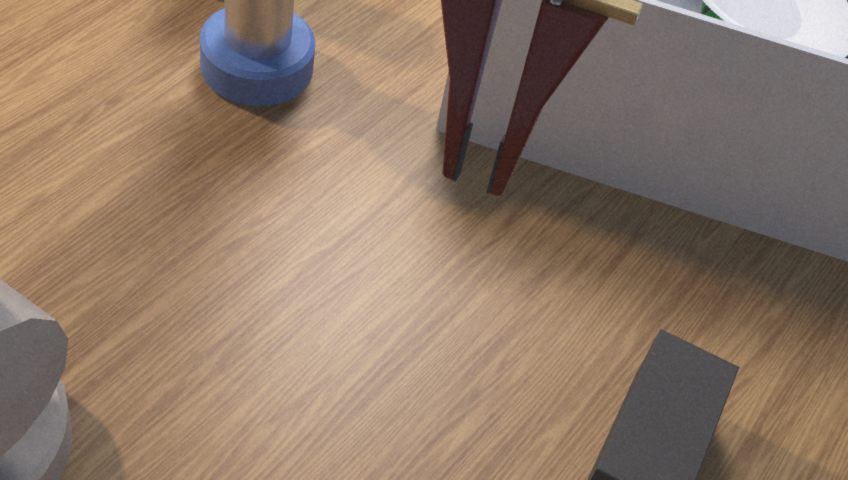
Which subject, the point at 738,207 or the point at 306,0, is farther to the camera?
the point at 306,0

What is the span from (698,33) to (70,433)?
0.465 m

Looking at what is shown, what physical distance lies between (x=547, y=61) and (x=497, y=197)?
338 mm

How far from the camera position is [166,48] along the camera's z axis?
88.0 cm

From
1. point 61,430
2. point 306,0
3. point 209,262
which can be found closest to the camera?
point 61,430

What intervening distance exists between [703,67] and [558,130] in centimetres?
12.3

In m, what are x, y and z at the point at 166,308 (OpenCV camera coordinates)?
(-0.168, 0.045, 0.730)

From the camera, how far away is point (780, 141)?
2.552 ft

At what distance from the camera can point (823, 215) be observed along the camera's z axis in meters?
0.816

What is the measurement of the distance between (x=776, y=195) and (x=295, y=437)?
0.391 metres

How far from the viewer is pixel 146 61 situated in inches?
34.19

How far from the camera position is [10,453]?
0.615m

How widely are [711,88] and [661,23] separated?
0.062 meters

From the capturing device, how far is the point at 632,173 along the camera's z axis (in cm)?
84.0

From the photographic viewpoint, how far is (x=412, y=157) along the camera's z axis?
0.845m

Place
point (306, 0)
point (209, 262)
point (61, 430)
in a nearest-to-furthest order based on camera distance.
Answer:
point (61, 430) → point (209, 262) → point (306, 0)

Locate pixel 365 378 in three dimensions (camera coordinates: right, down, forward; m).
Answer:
(-0.038, 0.089, 0.718)

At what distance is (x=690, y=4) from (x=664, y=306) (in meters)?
0.345

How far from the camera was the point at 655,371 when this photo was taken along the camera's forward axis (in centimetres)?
68.6

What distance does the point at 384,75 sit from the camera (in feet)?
2.942

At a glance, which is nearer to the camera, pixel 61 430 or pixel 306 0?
pixel 61 430

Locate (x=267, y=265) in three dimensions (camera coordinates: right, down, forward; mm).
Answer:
(-107, 17, 763)
